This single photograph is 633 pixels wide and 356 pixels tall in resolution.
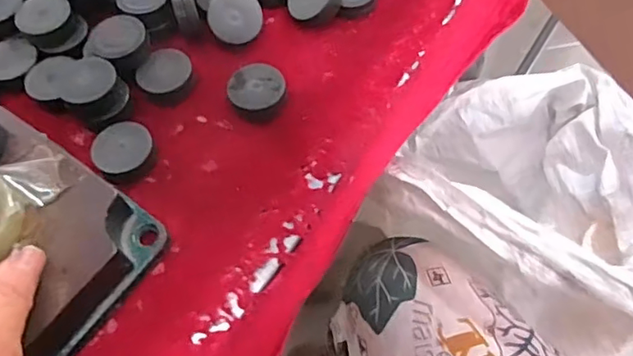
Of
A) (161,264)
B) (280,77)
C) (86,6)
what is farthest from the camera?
(86,6)

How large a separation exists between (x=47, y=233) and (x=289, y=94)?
14.8 centimetres

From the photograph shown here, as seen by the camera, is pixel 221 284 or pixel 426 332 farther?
pixel 426 332

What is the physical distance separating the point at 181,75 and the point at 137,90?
2.7 cm

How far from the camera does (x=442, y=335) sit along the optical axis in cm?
38.8

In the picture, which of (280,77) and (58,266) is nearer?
(58,266)

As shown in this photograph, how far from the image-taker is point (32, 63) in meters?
0.340

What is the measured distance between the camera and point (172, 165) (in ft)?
1.035

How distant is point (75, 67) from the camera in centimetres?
32.6

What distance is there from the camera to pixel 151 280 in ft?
0.923

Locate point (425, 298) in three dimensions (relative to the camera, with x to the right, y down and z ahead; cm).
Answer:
(7.8, 8.5, 40.3)

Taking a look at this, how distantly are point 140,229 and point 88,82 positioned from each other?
0.093 meters

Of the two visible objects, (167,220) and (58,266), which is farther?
(167,220)

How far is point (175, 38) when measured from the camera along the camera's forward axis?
0.346 metres

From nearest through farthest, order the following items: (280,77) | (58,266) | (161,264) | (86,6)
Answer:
(58,266) < (161,264) < (280,77) < (86,6)

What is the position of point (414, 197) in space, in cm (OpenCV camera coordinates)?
(7.0, 1.4, 40.4)

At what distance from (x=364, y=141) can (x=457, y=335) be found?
0.162 metres

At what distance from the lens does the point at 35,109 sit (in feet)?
1.085

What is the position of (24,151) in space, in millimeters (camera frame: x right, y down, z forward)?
(-147, -13, 286)

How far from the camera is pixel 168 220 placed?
0.296m

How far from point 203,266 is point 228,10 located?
15.6 cm

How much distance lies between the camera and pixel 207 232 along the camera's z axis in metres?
0.292

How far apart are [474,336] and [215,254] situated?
199 mm
